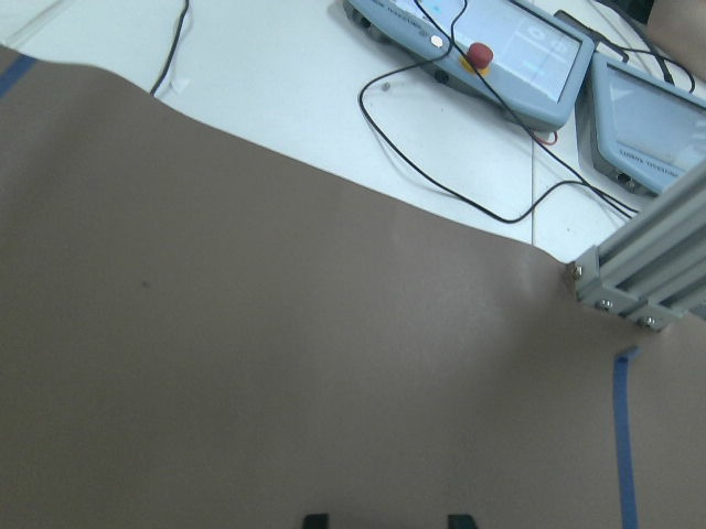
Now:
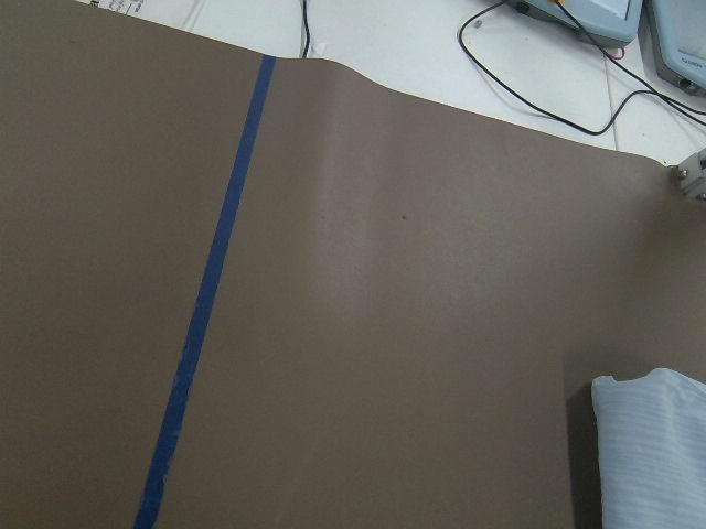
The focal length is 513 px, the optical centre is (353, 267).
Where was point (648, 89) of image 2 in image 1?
[579, 180]
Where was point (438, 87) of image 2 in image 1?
[319, 146]
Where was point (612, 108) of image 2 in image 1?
[534, 196]
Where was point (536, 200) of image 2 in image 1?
[362, 285]
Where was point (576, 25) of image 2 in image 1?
[498, 100]
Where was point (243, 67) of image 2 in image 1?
out of view
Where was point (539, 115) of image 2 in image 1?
[440, 192]
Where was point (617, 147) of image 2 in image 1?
[532, 239]
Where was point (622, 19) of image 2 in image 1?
[555, 101]
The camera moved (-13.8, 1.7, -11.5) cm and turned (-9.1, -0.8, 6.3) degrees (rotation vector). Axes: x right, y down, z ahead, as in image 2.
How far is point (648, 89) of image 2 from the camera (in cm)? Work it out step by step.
In image 1: (579, 180)
Lens distortion: small
With the camera's turn undone = (579, 180) rotated by (9.1, 0.8, -6.3) degrees = (582, 66)
Disparity in x = 582 - 648 = -66 px
Pixels from centre = 582 - 353 = 229 px
Depth = (focal length · move right - pixels from centre · move ahead) / disparity = (513 · (-13.8) - 229 · (-11.5)) / (-66) = (-7079.4 - (-2633.5)) / (-66) = -4445.9 / (-66) = 67.4 cm
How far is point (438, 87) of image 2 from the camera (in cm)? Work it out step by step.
In image 1: (319, 146)
Lens distortion: small
With the camera's turn undone = (319, 146) rotated by (9.1, 0.8, -6.3) degrees = (306, 61)
Disparity in x = 306 - 438 = -132 px
Pixels from centre = 306 - 353 = -47 px
Depth = (focal length · move right - pixels from centre · move ahead) / disparity = (513 · (-13.8) - (-47) · (-11.5)) / (-132) = (-7079.4 - 540.5) / (-132) = -7619.9 / (-132) = 57.7 cm
